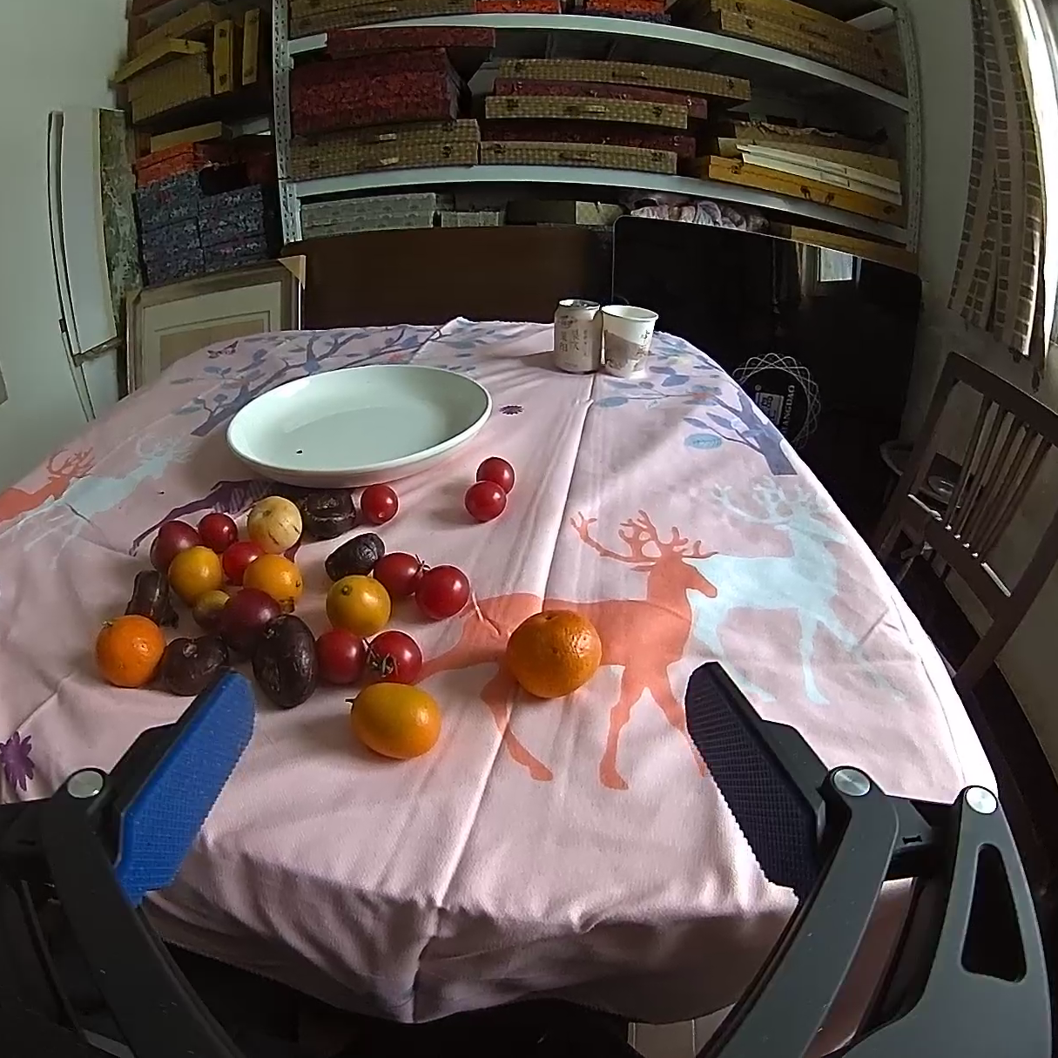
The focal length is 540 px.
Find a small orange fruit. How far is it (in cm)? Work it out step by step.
Location: (554, 650)
Edges: (517, 680), (591, 623)
Apparent span = √((591 − 517)² + (680 − 623)²) = 93 px
True span ≈ 4.6 cm
Distance = focal length × true span / apparent span = 540 × 4.6 / 93 = 26.7 cm
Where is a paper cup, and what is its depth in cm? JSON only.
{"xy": [626, 325], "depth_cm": 62.0}
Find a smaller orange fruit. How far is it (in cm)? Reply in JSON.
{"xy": [196, 572], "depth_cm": 31.4}
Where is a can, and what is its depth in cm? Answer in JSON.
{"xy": [578, 317], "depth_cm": 64.2}
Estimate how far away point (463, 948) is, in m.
0.16
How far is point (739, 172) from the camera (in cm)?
106.9
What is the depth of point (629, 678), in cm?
26.8
